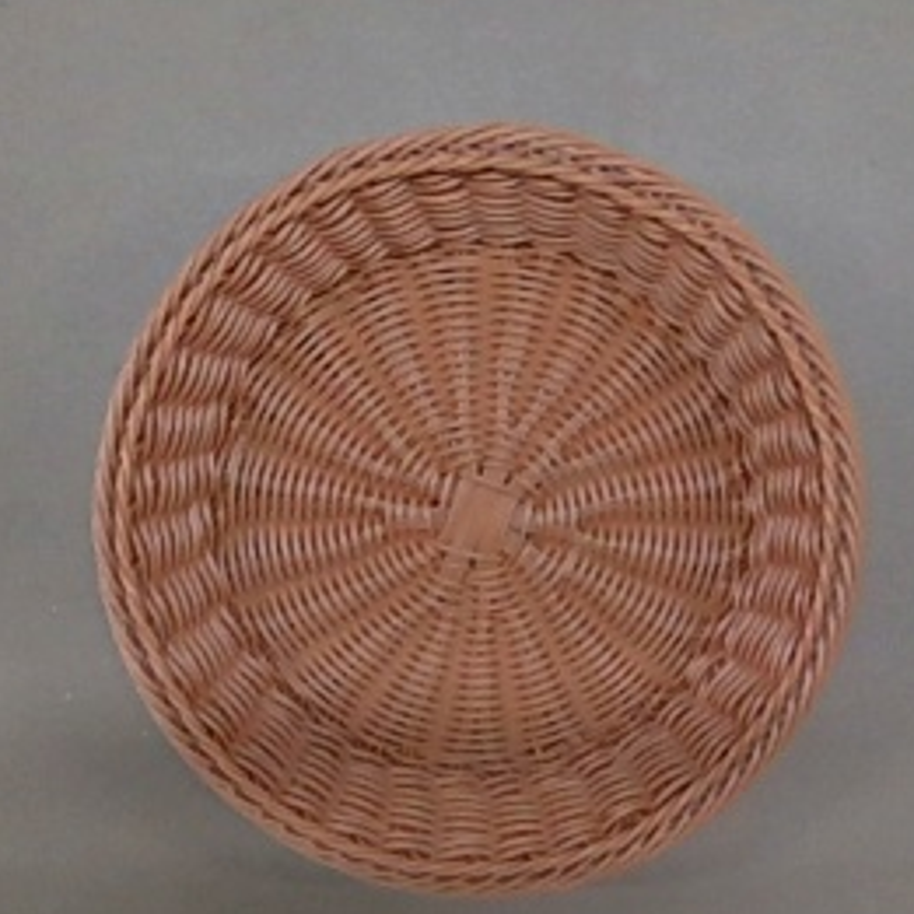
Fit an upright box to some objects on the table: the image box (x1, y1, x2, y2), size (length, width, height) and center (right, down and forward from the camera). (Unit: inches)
- round wicker basket: [95, 126, 861, 893]; [11.2, 11.0, 2.4]; [0.3, 1.1, 21.5] in

